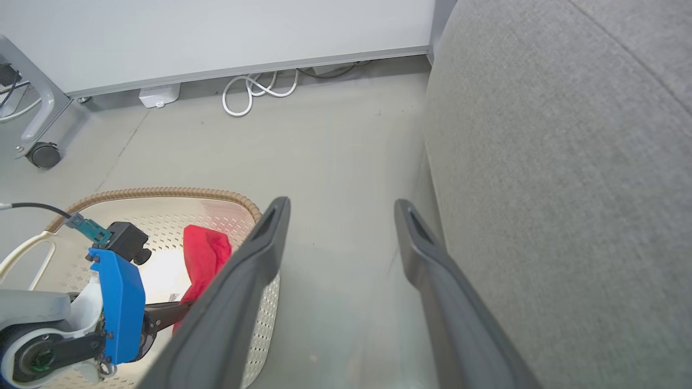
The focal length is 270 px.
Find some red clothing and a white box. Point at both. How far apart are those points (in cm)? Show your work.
Red clothing: at (203, 254), depth ≈ 33.6 cm
White box: at (158, 96), depth ≈ 67.9 cm
Gap across the image ≈ 45.1 cm
Depth gap = 67.9 - 33.6 = 34.3 cm
Total distance = sqrt(gap across the image^2 + depth gap^2) = sqrt(45.1^2 + 34.3^2) = 56.7 cm
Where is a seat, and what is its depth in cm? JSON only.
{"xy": [567, 161], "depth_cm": 12.6}
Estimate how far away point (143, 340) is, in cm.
22.3
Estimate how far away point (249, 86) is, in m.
0.686
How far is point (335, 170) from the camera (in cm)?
52.1
